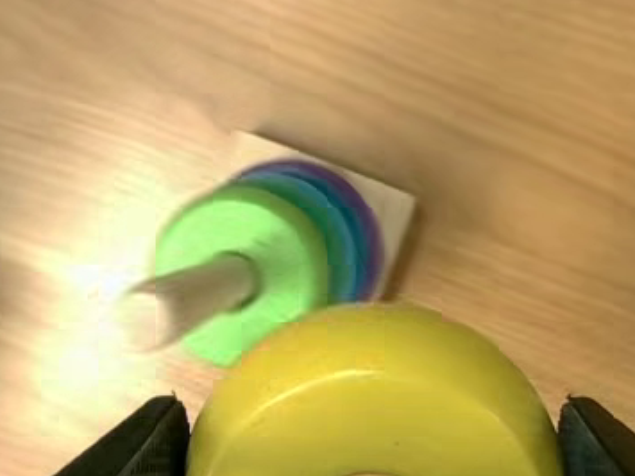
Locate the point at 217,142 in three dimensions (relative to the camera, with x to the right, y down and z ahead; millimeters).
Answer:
(-46, -45, 324)

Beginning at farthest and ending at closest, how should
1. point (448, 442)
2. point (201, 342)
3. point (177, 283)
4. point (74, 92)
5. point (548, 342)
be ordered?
point (74, 92) > point (548, 342) > point (201, 342) > point (177, 283) > point (448, 442)

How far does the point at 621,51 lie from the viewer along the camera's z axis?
0.296 meters

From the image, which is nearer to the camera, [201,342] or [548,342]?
[201,342]

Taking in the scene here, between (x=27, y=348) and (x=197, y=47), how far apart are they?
0.536ft

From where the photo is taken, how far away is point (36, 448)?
0.347 m

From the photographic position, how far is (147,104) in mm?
328

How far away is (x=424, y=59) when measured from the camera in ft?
1.013

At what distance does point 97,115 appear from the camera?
1.087 feet

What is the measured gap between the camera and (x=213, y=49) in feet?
1.054

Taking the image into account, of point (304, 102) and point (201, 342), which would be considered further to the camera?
point (304, 102)

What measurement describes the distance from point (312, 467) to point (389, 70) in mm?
250

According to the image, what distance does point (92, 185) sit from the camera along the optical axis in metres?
0.334

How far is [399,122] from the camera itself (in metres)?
0.312

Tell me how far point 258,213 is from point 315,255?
0.068 feet

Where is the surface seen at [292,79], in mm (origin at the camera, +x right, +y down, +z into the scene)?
(-11, -73, 318)

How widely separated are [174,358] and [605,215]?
208 mm

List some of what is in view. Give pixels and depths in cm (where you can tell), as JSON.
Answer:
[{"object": "peg", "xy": [197, 296], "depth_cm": 16.6}, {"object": "yellow ring", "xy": [376, 405]}]
